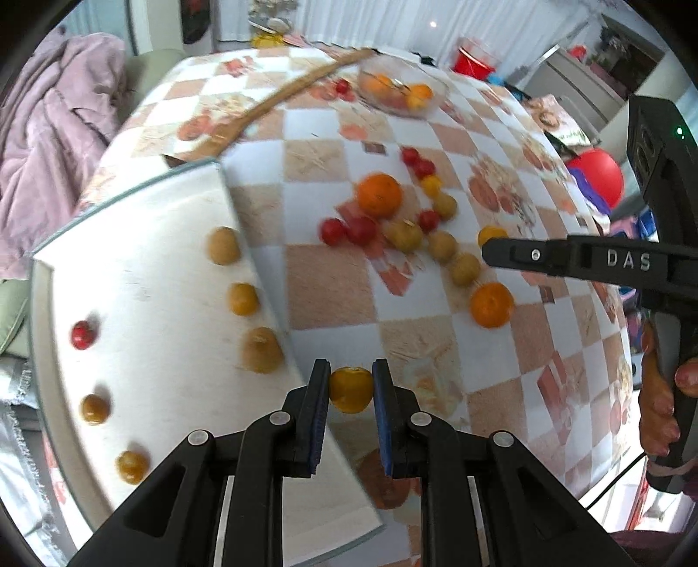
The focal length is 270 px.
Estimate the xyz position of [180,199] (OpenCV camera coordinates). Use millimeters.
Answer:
(-148, -85, 187)

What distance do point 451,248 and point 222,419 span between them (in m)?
0.213

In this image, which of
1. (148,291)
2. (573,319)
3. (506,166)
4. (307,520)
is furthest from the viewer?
(506,166)

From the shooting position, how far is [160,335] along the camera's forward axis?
5.96 inches

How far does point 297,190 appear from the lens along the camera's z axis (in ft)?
0.722

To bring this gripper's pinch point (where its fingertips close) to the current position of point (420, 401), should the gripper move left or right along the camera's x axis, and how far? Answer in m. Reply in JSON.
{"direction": "right", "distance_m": 0.050}

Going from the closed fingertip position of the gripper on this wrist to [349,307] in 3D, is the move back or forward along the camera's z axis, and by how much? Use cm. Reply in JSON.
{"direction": "forward", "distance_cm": 6.3}

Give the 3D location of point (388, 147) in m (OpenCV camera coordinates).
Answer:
(0.040, -0.166, 0.262)

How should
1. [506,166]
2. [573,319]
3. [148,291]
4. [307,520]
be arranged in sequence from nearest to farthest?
[307,520], [148,291], [573,319], [506,166]

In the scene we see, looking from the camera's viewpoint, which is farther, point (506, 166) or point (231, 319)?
point (506, 166)

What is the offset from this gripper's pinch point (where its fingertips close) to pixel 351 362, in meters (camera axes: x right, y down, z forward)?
(0.000, 0.010, 0.051)

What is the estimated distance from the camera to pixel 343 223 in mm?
200

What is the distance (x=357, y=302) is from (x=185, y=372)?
0.132 metres

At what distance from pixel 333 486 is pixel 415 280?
0.545 feet

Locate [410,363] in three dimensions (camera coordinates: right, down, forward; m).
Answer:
(0.043, 0.048, 0.189)

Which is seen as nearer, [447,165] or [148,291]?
[148,291]

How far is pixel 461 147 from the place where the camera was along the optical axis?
0.963 ft

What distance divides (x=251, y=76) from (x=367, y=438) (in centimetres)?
47.0

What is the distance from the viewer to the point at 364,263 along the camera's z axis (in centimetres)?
20.8

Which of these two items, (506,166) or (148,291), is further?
(506,166)

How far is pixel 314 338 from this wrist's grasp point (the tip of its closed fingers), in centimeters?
5.8

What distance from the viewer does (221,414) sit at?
0.482 ft

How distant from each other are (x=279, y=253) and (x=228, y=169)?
4.30 inches

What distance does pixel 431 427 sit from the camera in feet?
0.238

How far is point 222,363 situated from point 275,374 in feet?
0.118

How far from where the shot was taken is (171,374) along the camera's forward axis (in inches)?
5.73

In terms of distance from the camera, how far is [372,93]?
0.263m
